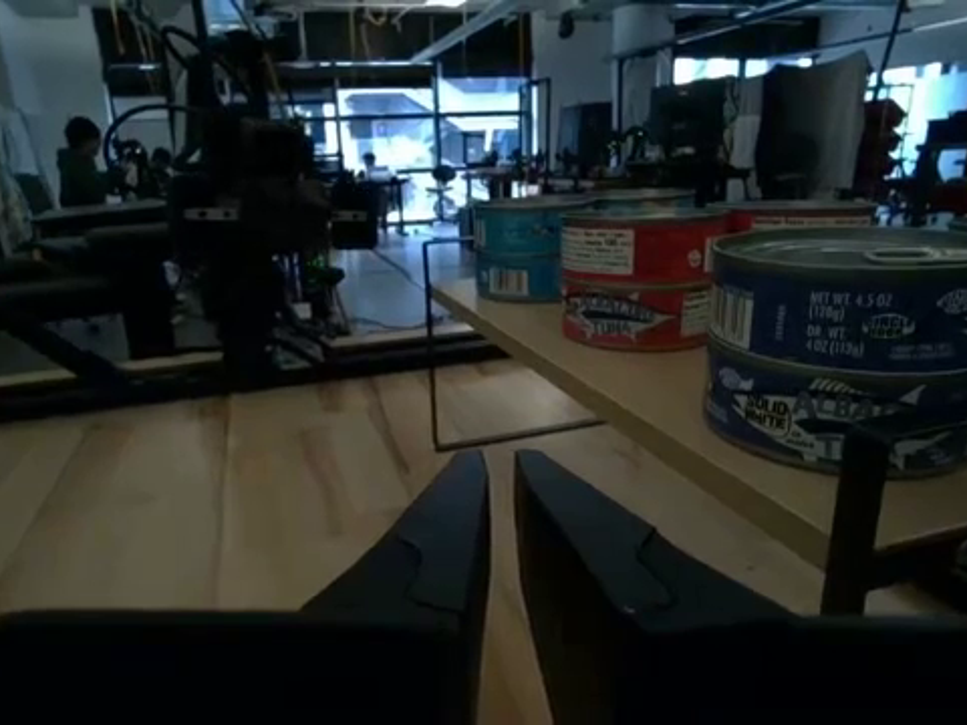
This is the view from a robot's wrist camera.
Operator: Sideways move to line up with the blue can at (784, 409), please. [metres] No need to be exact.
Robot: 0.09m to the right.
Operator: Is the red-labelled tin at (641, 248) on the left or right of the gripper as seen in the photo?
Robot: Right.
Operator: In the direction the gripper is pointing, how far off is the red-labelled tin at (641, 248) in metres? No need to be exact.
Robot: Around 0.22m.
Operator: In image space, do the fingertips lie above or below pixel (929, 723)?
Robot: Above.
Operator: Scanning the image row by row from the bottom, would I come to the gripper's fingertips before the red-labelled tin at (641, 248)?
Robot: Yes.
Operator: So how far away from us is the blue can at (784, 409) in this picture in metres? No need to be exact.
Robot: Around 0.20m.
